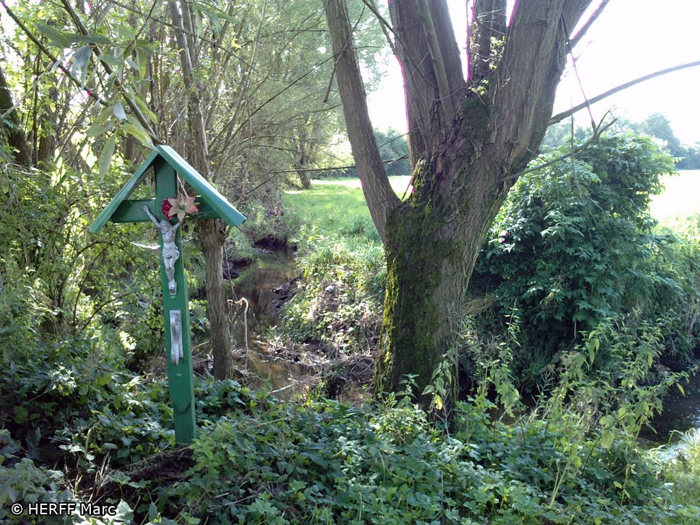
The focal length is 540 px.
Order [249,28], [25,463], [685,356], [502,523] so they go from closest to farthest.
[25,463] < [502,523] < [249,28] < [685,356]

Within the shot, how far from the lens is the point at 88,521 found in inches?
86.7

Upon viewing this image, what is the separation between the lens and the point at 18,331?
3.47 metres

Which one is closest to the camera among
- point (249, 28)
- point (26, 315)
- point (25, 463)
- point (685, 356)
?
point (25, 463)

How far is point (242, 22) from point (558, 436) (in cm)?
623

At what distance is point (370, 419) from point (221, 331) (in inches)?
120

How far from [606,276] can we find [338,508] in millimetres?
6689

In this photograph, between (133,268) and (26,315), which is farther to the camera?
(133,268)

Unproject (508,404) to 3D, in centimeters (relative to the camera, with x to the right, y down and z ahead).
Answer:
(116, 104, 396)

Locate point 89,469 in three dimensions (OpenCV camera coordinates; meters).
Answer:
(-1.36, 1.08, 2.83)

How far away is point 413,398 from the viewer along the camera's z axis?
16.0 feet

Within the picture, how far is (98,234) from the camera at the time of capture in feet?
15.9

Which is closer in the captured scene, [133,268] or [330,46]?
[133,268]

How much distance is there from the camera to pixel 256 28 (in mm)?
7527

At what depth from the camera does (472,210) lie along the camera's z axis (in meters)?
4.81

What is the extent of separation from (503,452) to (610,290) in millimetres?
5086

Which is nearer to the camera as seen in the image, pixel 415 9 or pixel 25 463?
pixel 25 463

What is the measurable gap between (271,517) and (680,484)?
399cm

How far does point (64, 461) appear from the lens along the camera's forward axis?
300 centimetres

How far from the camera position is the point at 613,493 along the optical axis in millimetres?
3885

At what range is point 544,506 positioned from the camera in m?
3.37

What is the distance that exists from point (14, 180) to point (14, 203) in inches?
10.7

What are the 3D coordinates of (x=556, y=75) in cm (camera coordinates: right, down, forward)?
(180, -163, 472)
